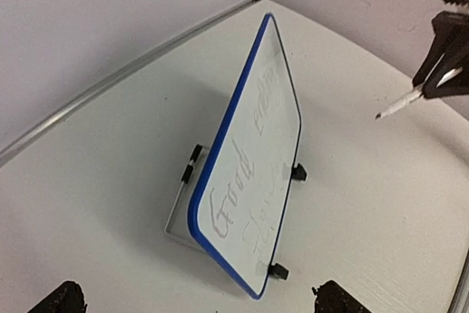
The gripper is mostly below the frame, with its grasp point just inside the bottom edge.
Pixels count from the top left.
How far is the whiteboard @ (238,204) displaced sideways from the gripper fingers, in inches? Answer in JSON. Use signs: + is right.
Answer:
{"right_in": 1.1}
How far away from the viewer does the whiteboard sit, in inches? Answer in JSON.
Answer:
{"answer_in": 10.0}
